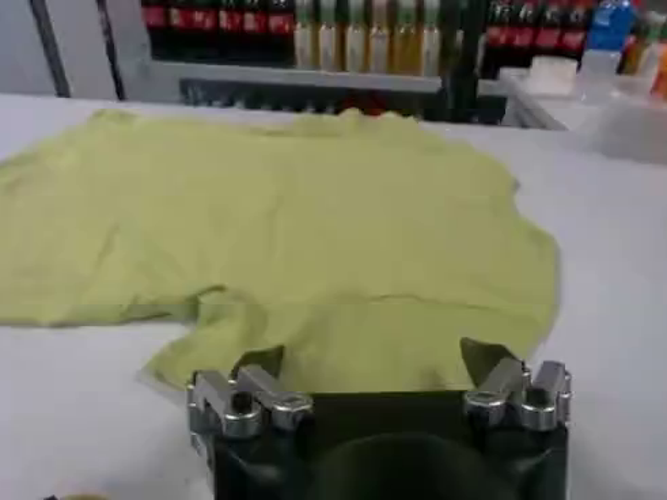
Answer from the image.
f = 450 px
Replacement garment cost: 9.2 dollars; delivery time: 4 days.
Q: From the camera's point of view, which is nearer: the spot at pixel <87, 44> or the spot at pixel <192, 218>? Use a full sentence.
A: Between the spot at pixel <87, 44> and the spot at pixel <192, 218>, the one closer to the camera is the spot at pixel <192, 218>.
Q: What's the camera depth reading for the spot at pixel <170, 306>? Tell me briefly.
A: The depth at the spot at pixel <170, 306> is 28.0cm.
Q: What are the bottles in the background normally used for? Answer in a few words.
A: Holding drinks
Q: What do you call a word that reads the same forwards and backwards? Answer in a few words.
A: A palindrome
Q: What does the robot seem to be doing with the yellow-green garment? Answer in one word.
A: Folding
Q: How much distance separates the camera from the spot at pixel <227, 333>? Use a full sentence.
A: Along the camera's viewing axis, the spot at pixel <227, 333> is 26.0cm out.
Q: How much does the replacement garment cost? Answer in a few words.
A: 9.2 dollars
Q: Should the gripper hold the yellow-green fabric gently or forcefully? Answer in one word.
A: Gently
